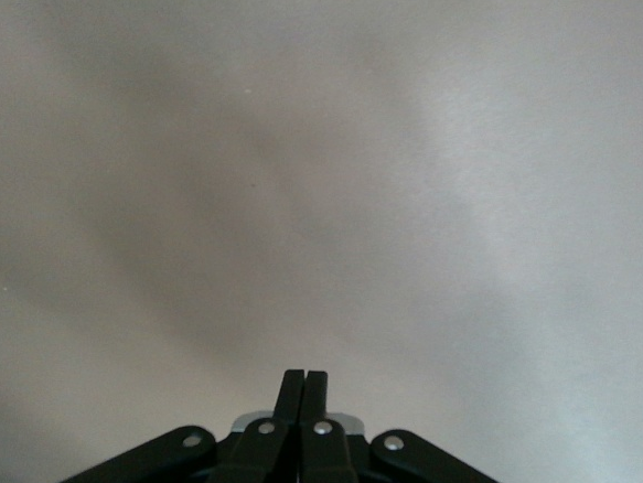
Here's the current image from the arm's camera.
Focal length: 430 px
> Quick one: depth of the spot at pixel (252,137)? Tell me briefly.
Its depth is about 27 centimetres.
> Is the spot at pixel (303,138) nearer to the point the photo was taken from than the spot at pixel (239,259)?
Yes
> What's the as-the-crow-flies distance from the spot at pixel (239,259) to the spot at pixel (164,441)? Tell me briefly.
My estimate is 21 centimetres.
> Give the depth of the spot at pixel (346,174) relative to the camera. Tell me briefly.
Estimated at 28 centimetres.
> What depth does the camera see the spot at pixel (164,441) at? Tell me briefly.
It's roughly 11 centimetres from the lens.
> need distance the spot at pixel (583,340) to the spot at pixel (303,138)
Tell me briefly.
About 29 centimetres apart.
